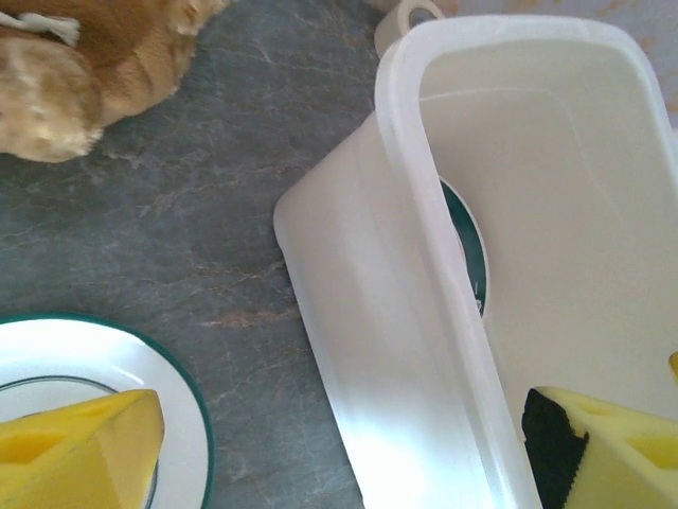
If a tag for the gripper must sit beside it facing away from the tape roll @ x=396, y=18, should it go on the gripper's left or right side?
left
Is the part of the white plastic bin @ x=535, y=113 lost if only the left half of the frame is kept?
yes
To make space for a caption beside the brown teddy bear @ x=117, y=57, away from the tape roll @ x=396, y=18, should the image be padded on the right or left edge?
left
